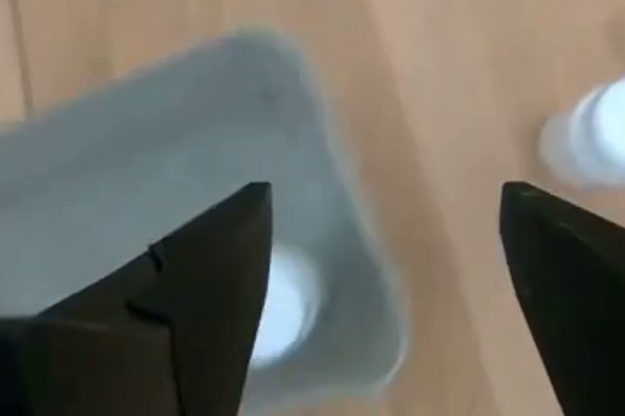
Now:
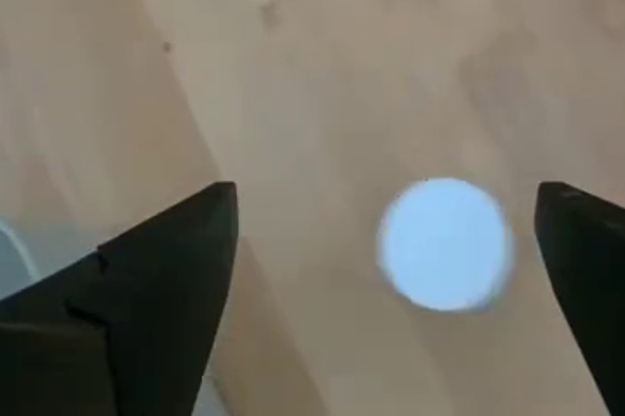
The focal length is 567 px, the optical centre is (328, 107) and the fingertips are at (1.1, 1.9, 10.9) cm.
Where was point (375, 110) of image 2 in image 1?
[532, 45]
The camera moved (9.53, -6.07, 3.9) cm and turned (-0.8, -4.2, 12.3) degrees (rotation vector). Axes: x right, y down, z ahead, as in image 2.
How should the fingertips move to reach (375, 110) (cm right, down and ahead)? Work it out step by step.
Same point in image 1: (532, 45)
Lens distortion: small
With the camera's turn undone = (532, 45) rotated by (0.8, 4.2, -12.3) degrees = (561, -13)
Parallax in x = 561 - 375 = 186 px
Pixels from centre = 561 - 328 = 233 px
Depth = (focal length * move right - pixels from centre * move ahead) / parallax = (567 * 9.53 - 233 * 3.9) / 186 = (5403.51 - 908.7) / 186 = 4494.81 / 186 = 24.2 cm
Right of the camera = (x - centre x) * depth / focal length = (375 - 328) * 24.2 / 567 = 2.0 cm
Down from the camera = (y - centre y) * depth / focal length = (110 - 107) * 24.2 / 567 = 0.1 cm
From the fingertips = (right, down, depth) - fingertips = (2.0, 0.1, 24.2) - (1.1, 1.9, 10.9) = (0.9, -1.8, 13.3) cm
Between the fingers? no
